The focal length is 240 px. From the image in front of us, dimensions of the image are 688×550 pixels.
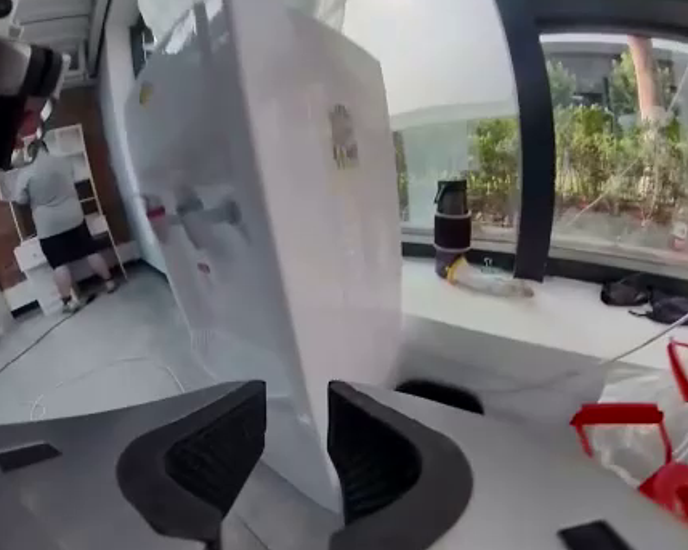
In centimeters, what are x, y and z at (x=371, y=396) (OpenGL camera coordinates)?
(1.1, -4.5, -8.6)

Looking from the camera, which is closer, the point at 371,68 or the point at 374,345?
the point at 371,68

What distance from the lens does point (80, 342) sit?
3.292 ft

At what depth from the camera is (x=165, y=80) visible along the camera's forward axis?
16.0 centimetres

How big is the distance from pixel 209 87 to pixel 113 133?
2977mm

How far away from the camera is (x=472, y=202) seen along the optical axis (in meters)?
0.697

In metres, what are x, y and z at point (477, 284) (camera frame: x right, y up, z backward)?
(0.321, -0.024, -0.567)

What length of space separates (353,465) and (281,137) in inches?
7.79

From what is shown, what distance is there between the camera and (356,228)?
27.2cm

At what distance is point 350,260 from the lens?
269mm

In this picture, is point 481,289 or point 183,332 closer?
point 481,289

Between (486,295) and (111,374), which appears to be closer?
(486,295)

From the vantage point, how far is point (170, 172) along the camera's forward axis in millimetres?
216

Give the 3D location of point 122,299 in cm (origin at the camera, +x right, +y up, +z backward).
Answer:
(-193.1, -23.3, -158.5)

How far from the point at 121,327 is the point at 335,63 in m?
1.871

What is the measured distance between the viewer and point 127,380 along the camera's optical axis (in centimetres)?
79.1

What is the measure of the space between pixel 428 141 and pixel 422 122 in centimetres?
6.2

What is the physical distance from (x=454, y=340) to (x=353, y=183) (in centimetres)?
38.5

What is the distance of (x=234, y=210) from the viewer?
0.185 meters

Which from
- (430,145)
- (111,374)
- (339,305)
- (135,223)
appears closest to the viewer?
(339,305)

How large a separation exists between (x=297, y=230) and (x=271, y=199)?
33 mm

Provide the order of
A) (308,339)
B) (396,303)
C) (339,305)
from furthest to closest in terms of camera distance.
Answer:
(396,303) → (339,305) → (308,339)

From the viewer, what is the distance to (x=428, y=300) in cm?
55.0
